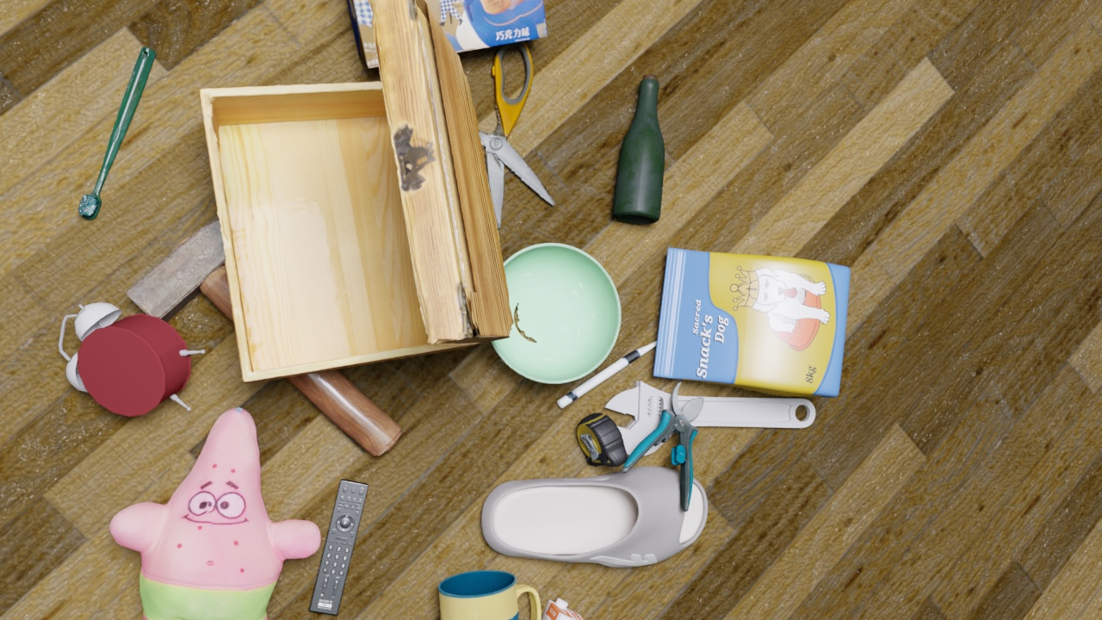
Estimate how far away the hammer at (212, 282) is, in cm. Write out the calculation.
Edge pixels: (185, 240), (379, 456)
True size parallel to the image plane ≈ 30.6 cm
Size in pixels = √((379 - 185)² + (456 - 240)²) = 290 px
Focal length ≈ 790 px
Distance = focal length × true size / size in pixels = 790 × 30.6 / 290 = 83.4 cm
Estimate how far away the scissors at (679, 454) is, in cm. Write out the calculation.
Edge pixels: (680, 383), (622, 471)
True size parallel to the image plane ≈ 11.8 cm
Size in pixels = √((680 - 622)² + (471 - 383)²) = 105 px
Distance = focal length × true size / size in pixels = 790 × 11.8 / 105 = 88.8 cm
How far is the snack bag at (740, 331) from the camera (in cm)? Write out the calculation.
Edge pixels: (659, 310), (845, 330)
True size parallel to the image plane ≈ 21.9 cm
Size in pixels = √((845 - 659)² + (330 - 310)²) = 187 px
Distance = focal length × true size / size in pixels = 790 × 21.9 / 187 = 92.5 cm
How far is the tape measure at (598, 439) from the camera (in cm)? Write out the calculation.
Edge pixels: (600, 413), (600, 465)
True size parallel to the image plane ≈ 5.9 cm
Size in pixels = 465 - 413 = 52 px
Distance = focal length × true size / size in pixels = 790 × 5.9 / 52 = 89.6 cm
